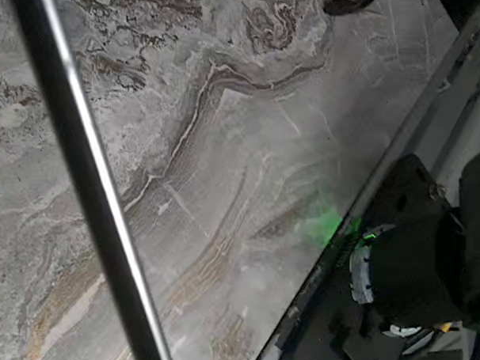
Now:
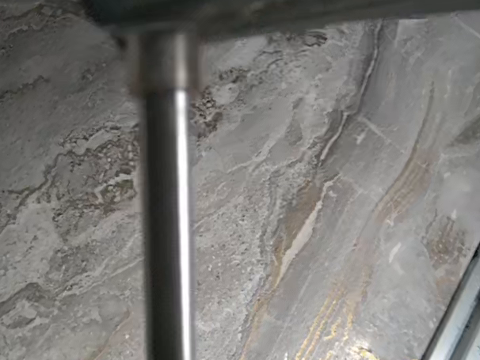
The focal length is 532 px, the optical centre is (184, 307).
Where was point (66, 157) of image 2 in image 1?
out of view
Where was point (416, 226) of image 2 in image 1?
[205, 319]
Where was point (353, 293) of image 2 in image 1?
out of view
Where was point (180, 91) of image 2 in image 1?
moved
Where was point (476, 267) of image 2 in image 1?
out of view
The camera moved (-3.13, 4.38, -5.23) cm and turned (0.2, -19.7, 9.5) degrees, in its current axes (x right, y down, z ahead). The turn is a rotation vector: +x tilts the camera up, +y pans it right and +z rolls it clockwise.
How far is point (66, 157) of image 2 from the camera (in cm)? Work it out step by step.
In image 1: out of view, so can't triangulate
Estimated depth ~ 29.6 cm
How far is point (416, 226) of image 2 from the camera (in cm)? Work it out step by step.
In image 1: (205, 319)
Lens distortion: small, but non-square pixels can throw off triangulation
Estimated depth ~ 32.4 cm
